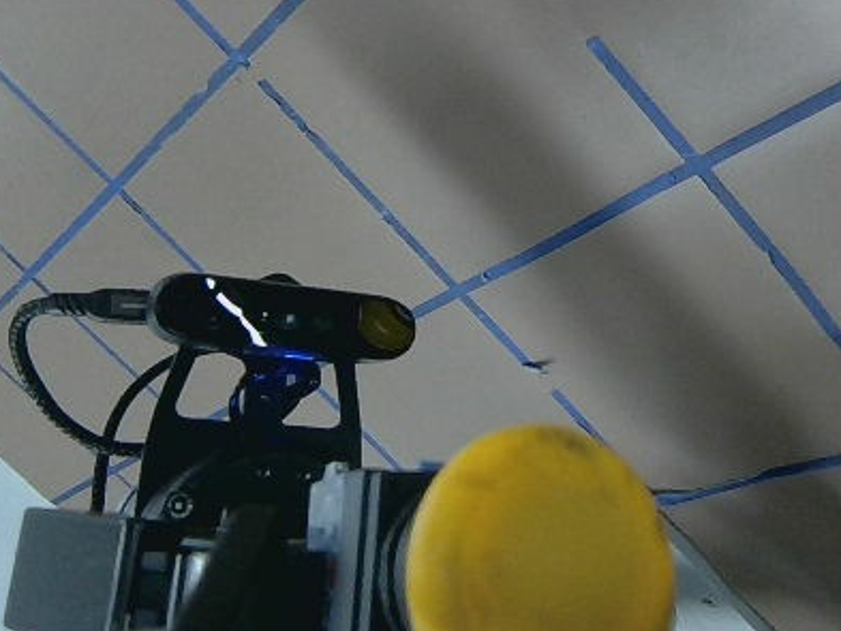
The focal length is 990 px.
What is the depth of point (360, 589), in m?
0.210
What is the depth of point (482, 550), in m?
0.129
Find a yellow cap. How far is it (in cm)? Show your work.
Pixel: (538, 550)
Opposite edges: (407, 557), (670, 557)
Apparent span = 670 - 407 = 263 px
Actual span ≈ 3.6 cm
Distance = focal length * actual span / apparent span = 990 * 3.6 / 263 = 13.6 cm
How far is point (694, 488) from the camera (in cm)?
78.0
